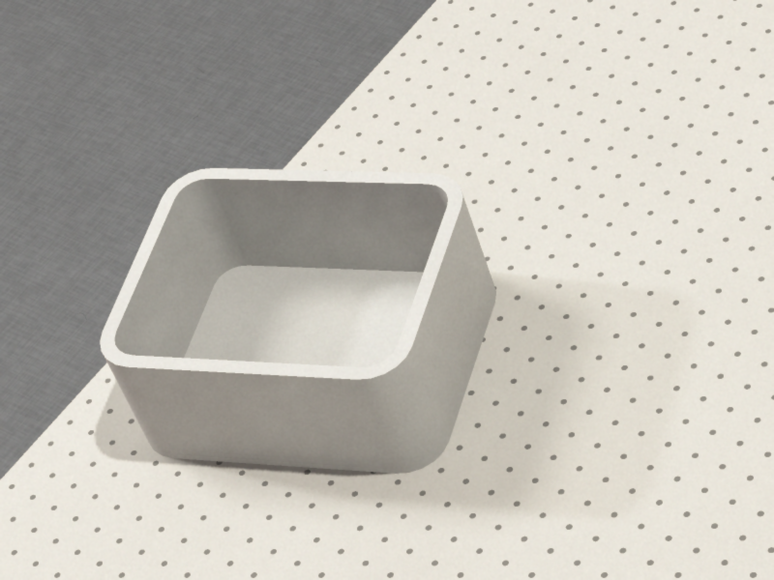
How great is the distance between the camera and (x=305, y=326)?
2.733 feet

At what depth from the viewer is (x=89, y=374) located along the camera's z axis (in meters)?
1.89

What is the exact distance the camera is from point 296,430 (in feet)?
2.58

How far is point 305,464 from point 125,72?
4.387ft

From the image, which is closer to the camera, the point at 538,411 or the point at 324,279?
the point at 538,411

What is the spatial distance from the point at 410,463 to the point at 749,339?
105 millimetres

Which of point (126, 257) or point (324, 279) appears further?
point (126, 257)

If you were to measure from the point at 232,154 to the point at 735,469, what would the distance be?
1.28 metres

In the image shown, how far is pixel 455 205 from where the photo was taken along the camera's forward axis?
31.24 inches

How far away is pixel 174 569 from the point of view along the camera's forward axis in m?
0.79

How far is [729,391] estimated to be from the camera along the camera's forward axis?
0.78 metres

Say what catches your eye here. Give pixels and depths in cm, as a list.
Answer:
- tray (303, 304): 84.0 cm

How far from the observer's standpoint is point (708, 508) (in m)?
0.75

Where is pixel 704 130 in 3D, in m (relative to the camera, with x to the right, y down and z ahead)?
(0.100, -0.050, 0.849)

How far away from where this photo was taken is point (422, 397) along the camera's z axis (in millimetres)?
771

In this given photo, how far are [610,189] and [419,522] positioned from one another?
134mm

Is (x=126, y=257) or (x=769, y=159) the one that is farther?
(x=126, y=257)

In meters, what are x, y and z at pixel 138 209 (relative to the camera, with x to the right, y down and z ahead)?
(-0.183, -0.060, 1.994)
